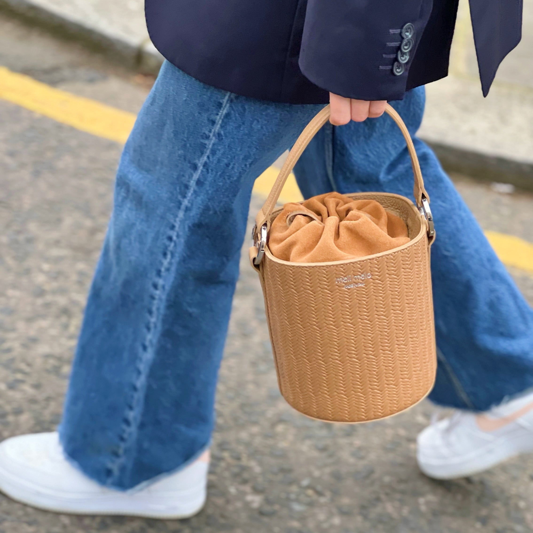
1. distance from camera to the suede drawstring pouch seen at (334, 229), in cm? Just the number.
117.0
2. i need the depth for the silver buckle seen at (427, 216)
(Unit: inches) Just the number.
47.8
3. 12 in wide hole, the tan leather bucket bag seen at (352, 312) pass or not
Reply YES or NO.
YES
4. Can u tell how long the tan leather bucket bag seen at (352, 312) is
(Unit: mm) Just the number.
340
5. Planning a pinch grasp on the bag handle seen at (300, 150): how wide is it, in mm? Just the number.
174
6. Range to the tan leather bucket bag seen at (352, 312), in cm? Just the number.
116.7
